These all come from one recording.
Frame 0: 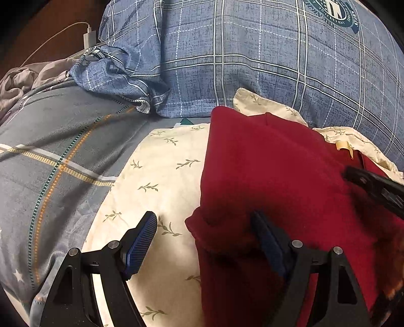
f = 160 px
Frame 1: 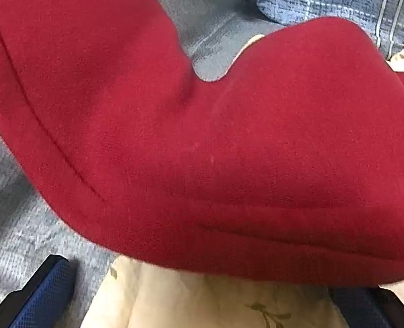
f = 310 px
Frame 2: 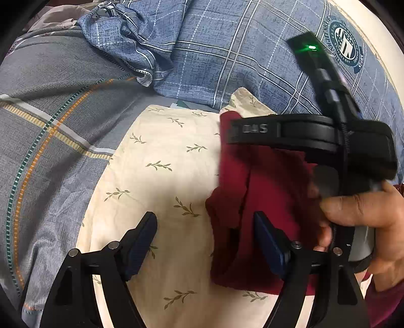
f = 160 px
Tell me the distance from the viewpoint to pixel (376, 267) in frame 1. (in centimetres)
7.5
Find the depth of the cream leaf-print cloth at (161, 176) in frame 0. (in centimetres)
16.8
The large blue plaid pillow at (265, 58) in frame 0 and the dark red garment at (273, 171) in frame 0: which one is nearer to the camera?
dark red garment
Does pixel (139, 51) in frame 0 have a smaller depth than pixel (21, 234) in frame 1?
no
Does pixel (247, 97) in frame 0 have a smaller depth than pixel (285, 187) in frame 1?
no
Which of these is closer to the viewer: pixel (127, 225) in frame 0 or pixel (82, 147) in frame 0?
pixel (127, 225) in frame 0
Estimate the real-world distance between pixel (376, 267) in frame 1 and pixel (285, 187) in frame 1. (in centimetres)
3.6
